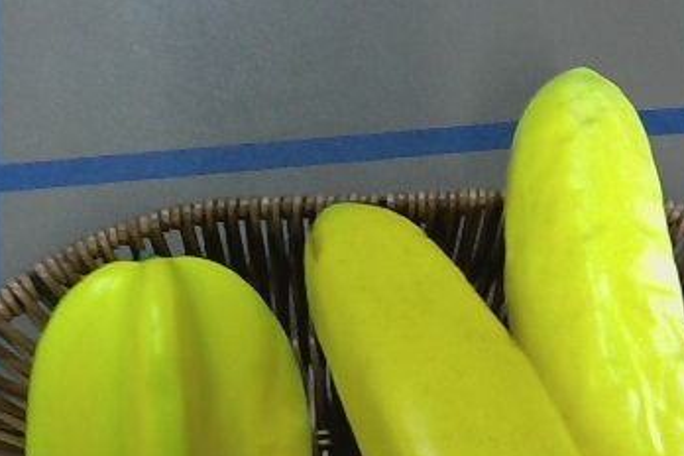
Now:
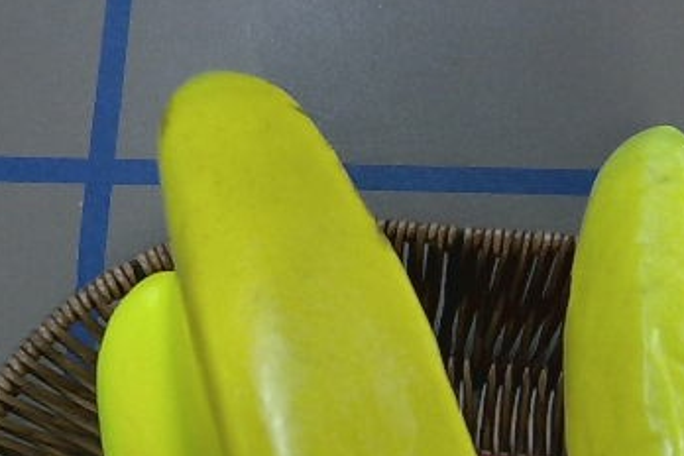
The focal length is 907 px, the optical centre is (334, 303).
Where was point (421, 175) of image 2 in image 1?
[330, 148]
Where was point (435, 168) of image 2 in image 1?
[343, 139]
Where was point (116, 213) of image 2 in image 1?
[6, 223]
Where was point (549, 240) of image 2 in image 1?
[475, 198]
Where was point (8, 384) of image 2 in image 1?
out of view
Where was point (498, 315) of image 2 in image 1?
hidden
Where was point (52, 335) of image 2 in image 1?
out of view
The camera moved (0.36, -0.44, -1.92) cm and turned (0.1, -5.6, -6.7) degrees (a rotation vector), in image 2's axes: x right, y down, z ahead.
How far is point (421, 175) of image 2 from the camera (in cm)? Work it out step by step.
In image 1: (330, 148)
Lens distortion: small
With the camera's turn undone = (330, 148) rotated by (-0.1, 5.6, 6.7) degrees = (437, 155)
Disparity in y = 155 − 175 = -20 px
Pixels from centre = 155 − 303 = -148 px
Depth = (focal length × move down − pixels from centre × move ahead) ÷ disparity = (907 × (-0.44) − (-148) × (-1.92)) ÷ (-20) = (-399.08 − 284.16) ÷ (-20) = -683.24 ÷ (-20) = 34.2 cm
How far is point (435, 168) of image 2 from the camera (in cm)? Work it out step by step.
In image 1: (343, 139)
Lens distortion: small
With the camera's turn undone = (343, 139) rotated by (-0.1, 5.6, 6.7) degrees = (451, 147)
Disparity in y = 147 − 168 = -21 px
Pixels from centre = 147 − 303 = -156 px
Depth = (focal length × move down − pixels from centre × move ahead) ÷ disparity = (907 × (-0.44) − (-156) × (-1.92)) ÷ (-21) = (-399.08 − 299.52) ÷ (-21) = -698.6 ÷ (-21) = 33.3 cm
